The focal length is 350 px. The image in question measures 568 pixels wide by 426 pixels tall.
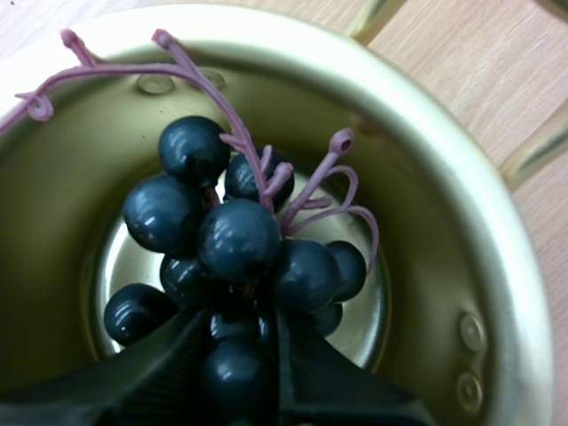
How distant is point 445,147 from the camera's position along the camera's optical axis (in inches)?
2.95

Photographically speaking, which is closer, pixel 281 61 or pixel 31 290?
pixel 281 61

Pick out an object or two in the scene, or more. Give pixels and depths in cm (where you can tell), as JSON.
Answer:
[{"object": "purple stem", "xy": [205, 80]}, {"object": "gold pot", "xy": [461, 223], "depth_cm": 7.9}, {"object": "wooden table", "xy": [461, 53], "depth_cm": 14.4}]

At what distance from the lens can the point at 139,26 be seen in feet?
0.271

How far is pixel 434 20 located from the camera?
145 mm

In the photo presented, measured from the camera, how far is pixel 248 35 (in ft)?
0.263

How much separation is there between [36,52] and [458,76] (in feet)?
0.488

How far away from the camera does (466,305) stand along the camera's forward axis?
87 mm

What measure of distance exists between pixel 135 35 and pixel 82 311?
0.375 ft

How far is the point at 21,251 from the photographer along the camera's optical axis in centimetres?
11.6

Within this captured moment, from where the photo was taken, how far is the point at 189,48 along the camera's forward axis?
3.28 inches

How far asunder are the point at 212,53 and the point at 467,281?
0.276 feet

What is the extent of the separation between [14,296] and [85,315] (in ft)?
0.105

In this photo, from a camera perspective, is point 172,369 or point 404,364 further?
point 404,364

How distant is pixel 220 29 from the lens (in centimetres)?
8.1

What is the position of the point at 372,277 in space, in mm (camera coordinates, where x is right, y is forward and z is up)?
(35, 141, -25)

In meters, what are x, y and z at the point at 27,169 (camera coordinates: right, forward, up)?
(-0.079, 0.104, 0.014)

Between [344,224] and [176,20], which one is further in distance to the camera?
[344,224]
